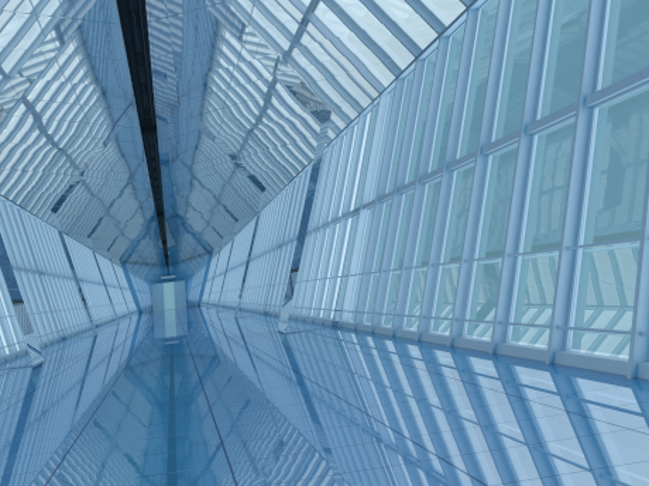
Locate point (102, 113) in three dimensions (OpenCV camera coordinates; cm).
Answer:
(-336, -194, 1850)

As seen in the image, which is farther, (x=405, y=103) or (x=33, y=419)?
(x=405, y=103)

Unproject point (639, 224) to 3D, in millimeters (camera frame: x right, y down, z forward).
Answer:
(7508, -402, 29204)

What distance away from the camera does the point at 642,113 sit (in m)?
30.8

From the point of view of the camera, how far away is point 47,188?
1335 inches

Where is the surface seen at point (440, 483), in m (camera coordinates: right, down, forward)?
(0.53, 1.02, 5.81)

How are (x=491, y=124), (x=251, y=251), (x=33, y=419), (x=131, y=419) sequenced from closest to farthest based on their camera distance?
(x=131, y=419)
(x=33, y=419)
(x=491, y=124)
(x=251, y=251)

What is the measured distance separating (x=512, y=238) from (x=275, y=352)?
20.1ft

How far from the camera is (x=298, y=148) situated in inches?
1271

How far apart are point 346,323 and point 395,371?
11988mm

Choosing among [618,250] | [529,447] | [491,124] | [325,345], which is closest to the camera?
[529,447]

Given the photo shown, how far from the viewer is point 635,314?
29.8 feet

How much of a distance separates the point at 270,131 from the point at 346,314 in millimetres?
4086

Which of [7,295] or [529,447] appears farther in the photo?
[7,295]

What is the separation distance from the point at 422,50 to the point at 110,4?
992 centimetres

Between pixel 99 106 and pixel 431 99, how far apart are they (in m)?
5.14

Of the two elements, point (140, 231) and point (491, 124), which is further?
point (140, 231)

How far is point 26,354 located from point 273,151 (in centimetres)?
857

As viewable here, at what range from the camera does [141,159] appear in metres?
24.6

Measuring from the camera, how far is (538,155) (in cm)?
2833

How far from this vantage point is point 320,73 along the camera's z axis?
64.0ft

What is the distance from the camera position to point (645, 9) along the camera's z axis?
1303 inches

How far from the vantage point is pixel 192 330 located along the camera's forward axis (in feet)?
116
